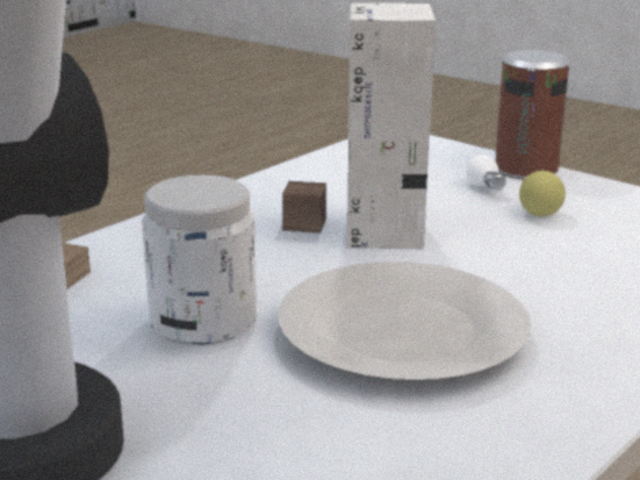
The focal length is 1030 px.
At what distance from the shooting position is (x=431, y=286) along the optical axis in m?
0.82

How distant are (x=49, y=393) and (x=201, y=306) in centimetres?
16.8

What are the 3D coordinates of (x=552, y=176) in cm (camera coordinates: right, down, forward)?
(21.4, -5.9, 95.6)

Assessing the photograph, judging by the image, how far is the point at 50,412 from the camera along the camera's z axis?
58.2cm

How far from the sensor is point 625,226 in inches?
37.54

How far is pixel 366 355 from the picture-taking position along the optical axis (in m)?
0.72

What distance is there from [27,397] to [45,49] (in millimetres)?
199

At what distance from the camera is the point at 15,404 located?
1.861ft

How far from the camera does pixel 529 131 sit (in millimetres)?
1040

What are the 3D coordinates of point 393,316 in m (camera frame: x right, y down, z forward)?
(0.055, 0.057, 0.780)

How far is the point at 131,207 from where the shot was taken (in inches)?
102.84

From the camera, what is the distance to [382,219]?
2.929ft

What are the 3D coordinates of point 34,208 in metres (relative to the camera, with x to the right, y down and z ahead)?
(-0.148, -0.016, 0.532)

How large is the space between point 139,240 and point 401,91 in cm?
26.9

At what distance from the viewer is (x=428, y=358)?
2.369 ft
